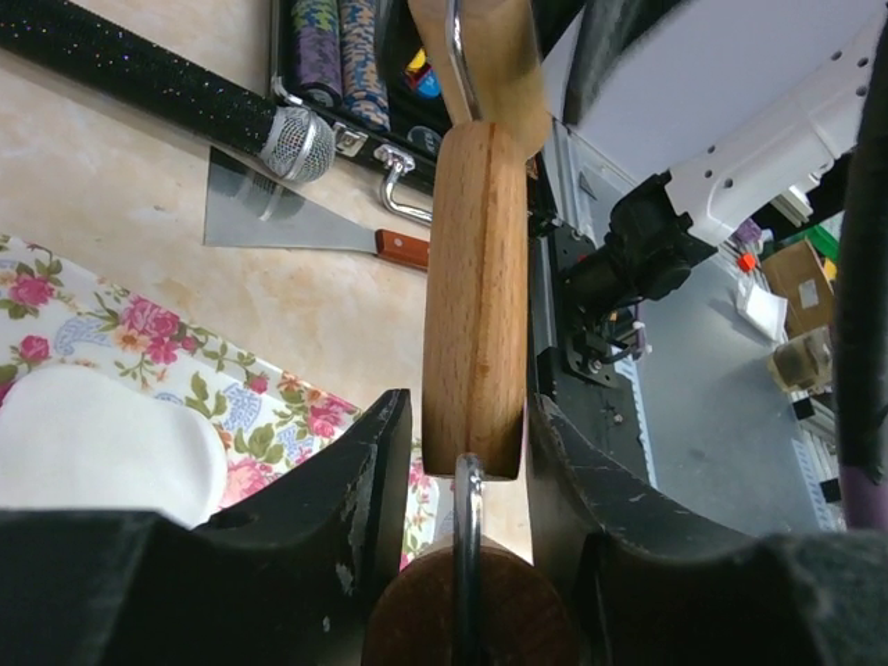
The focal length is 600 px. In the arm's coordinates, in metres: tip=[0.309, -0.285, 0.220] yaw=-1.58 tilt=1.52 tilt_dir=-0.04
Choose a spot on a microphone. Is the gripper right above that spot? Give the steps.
Microphone: pixel (49, 31)
Where the gripper would land: (465, 410)
Offset right in the image: about -0.171 m
Offset up in the image: about 0.261 m
Image right, in the arm's axes = (cos(yaw), sin(yaw)) = (cos(-1.58), sin(-1.58)) = (-0.009, -1.000)
Image up, in the arm's axes = (-sin(yaw), cos(yaw)) = (1.000, -0.009)
Move = offset right * image right + offset up * image up = -0.171 * (-0.009, -1.000) + 0.261 * (1.000, -0.009) = (0.263, 0.169) m
New position = tip + move = (0.309, -0.285) + (0.263, 0.169) = (0.572, -0.116) m
Distance to move = sqrt(0.263^2 + 0.169^2) = 0.313 m
Lined up (within 0.02 m)? 0.313 >= 0.02, so no
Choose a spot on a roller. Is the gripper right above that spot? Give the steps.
Roller: pixel (477, 278)
Where the gripper would land: (465, 410)
Offset right in the image: about -0.014 m
Offset up in the image: about 0.017 m
Image right, in the arm's axes = (cos(yaw), sin(yaw)) = (cos(-1.58), sin(-1.58)) = (-0.009, -1.000)
Image up, in the arm's axes = (-sin(yaw), cos(yaw)) = (1.000, -0.009)
Move = offset right * image right + offset up * image up = -0.014 * (-0.009, -1.000) + 0.017 * (1.000, -0.009) = (0.017, 0.014) m
New position = tip + move = (0.309, -0.285) + (0.017, 0.014) = (0.326, -0.271) m
Distance to move = sqrt(0.017^2 + 0.014^2) = 0.022 m
Lined up (within 0.02 m)? 0.022 >= 0.02, so no
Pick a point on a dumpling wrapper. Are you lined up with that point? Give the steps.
Dumpling wrapper: pixel (93, 447)
Where the gripper would land: (465, 410)
Offset right in the image: about -0.068 m
Offset up in the image: about 0.044 m (as if seen from straight overhead; perspective puts the point's pixel below the landing spot)
Image right, in the arm's axes = (cos(yaw), sin(yaw)) = (cos(-1.58), sin(-1.58)) = (-0.009, -1.000)
Image up, in the arm's axes = (-sin(yaw), cos(yaw)) = (1.000, -0.009)
Move = offset right * image right + offset up * image up = -0.068 * (-0.009, -1.000) + 0.044 * (1.000, -0.009) = (0.045, 0.068) m
New position = tip + move = (0.309, -0.285) + (0.045, 0.068) = (0.354, -0.217) m
Distance to move = sqrt(0.045^2 + 0.068^2) = 0.082 m
Lined up (within 0.02 m)? 0.082 >= 0.02, so no
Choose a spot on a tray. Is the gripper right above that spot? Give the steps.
Tray: pixel (3, 312)
Where the gripper would land: (465, 410)
Offset right in the image: about -0.126 m
Offset up in the image: about 0.100 m
Image right, in the arm's axes = (cos(yaw), sin(yaw)) = (cos(-1.58), sin(-1.58)) = (-0.009, -1.000)
Image up, in the arm's axes = (-sin(yaw), cos(yaw)) = (1.000, -0.009)
Move = offset right * image right + offset up * image up = -0.126 * (-0.009, -1.000) + 0.100 * (1.000, -0.009) = (0.101, 0.125) m
New position = tip + move = (0.309, -0.285) + (0.101, 0.125) = (0.410, -0.160) m
Distance to move = sqrt(0.101^2 + 0.125^2) = 0.161 m
Lined up (within 0.02 m)? 0.161 >= 0.02, so no
